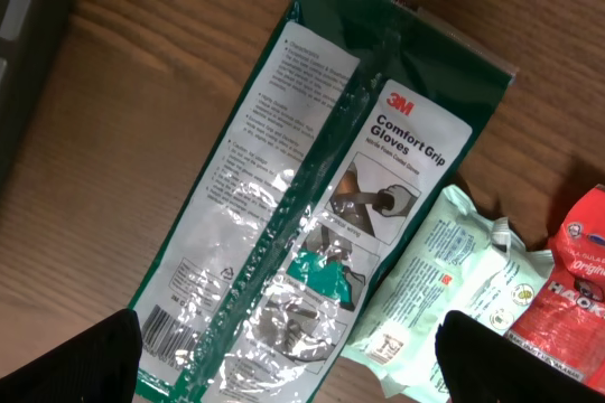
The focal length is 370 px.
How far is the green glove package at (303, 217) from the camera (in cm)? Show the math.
Physical span ≈ 12.9 cm
Edges: (206, 161), (387, 267)
Span in pixels = √((387 - 206)² + (267 - 161)²) = 210 px
Depth = focal length × physical span / span in pixels = 370 × 12.9 / 210 = 22.7 cm
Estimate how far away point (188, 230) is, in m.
0.231
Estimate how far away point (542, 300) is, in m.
0.211
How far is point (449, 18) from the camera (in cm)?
21.9
